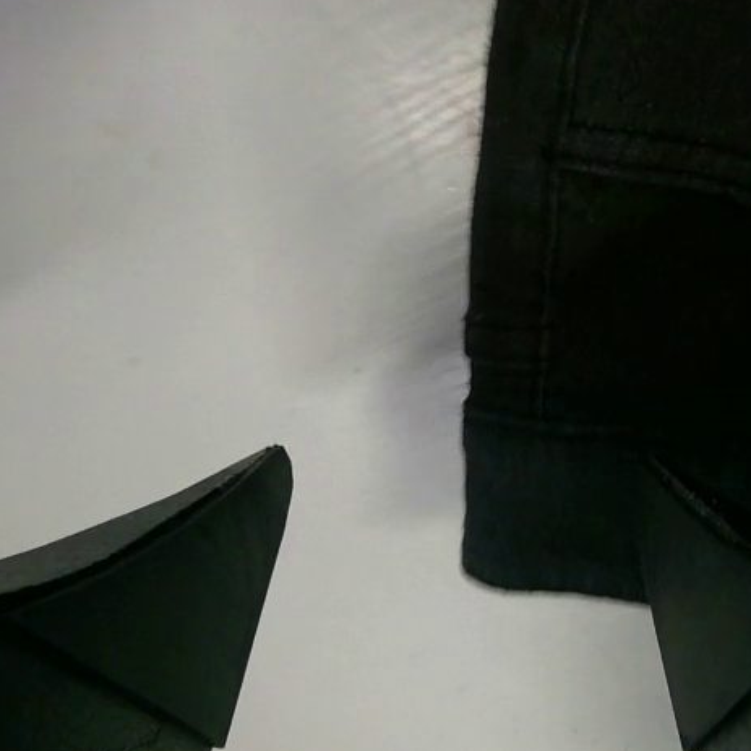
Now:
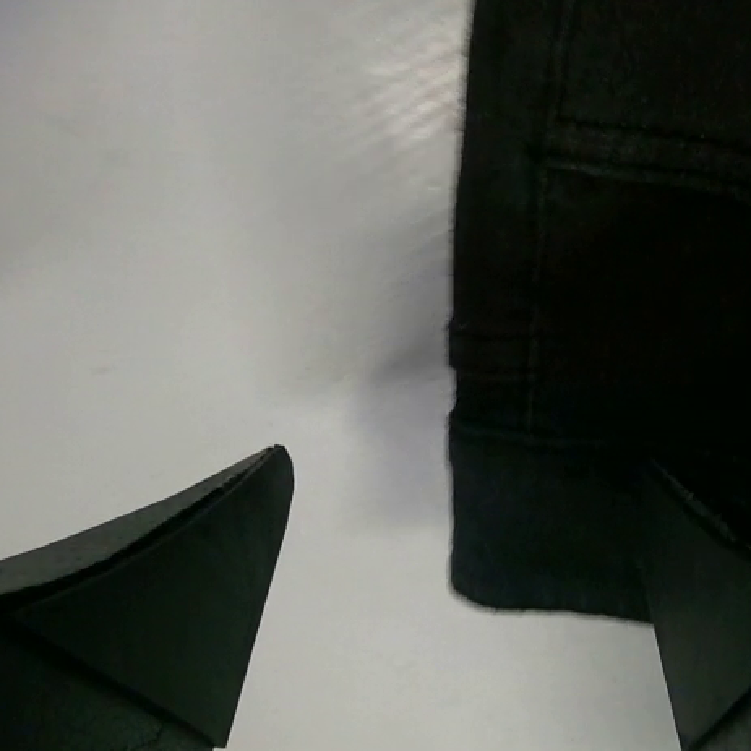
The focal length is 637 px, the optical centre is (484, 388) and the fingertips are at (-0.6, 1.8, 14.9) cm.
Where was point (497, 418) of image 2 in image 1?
[511, 405]
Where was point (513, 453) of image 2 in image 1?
[525, 437]
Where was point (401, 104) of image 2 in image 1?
[424, 111]
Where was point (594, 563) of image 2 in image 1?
[601, 543]
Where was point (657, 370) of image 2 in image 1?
[661, 360]
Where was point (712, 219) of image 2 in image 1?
[712, 219]
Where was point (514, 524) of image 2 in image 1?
[525, 508]
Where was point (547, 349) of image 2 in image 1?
[558, 339]
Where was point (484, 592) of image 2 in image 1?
[494, 573]
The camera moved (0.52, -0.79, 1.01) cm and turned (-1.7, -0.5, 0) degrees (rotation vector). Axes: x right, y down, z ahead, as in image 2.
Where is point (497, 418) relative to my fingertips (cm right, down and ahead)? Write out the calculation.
In image 1: (511, 405)
Lens distortion: small
Corrected for the turn = (511, 405) rotated by (1.7, 0.5, 0) degrees = (517, 386)
Shift in y = 386 - 418 = -32 px
Pixels from centre = 386 - 388 = -2 px
Depth = (focal length · move down - pixels from centre · move ahead) / shift = (637 · (-0.79) - (-2) · 1.01) / (-32) = (-503.23 - (-2.02)) / (-32) = -501.21 / (-32) = 15.7 cm
Right of the camera = (x - centre x) · depth / focal length = (497 - 484) · 15.7 / 637 = 0.3 cm
Down from the camera = (y - centre y) · depth / focal length = (418 - 388) · 15.7 / 637 = 0.7 cm
From the fingertips = (right, down, depth) - fingertips = (0.3, 0.7, 15.7) - (-0.6, 1.8, 14.9) = (0.9, -1.1, 0.8) cm
Would closing now pinch that exact spot? maybe
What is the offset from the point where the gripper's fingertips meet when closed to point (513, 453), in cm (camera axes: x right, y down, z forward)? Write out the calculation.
In image 1: (525, 437)
Lens distortion: small
Corrected for the turn = (525, 437) rotated by (1.7, 0.5, 0) degrees = (531, 418)
Shift in y = 418 - 453 = -35 px
Pixels from centre = 418 - 388 = 30 px
Depth = (focal length · move down - pixels from centre · move ahead) / shift = (637 · (-0.79) - 30 · 1.01) / (-35) = (-503.23 - 30.3) / (-35) = -533.53 / (-35) = 15.2 cm
Right of the camera = (x - centre x) · depth / focal length = (513 - 484) · 15.2 / 637 = 0.7 cm
Down from the camera = (y - centre y) · depth / focal length = (453 - 388) · 15.2 / 637 = 1.6 cm
From the fingertips = (right, down, depth) - fingertips = (0.7, 1.6, 15.2) - (-0.6, 1.8, 14.9) = (1.3, -0.2, 0.3) cm
Would closing now pinch that exact spot? yes
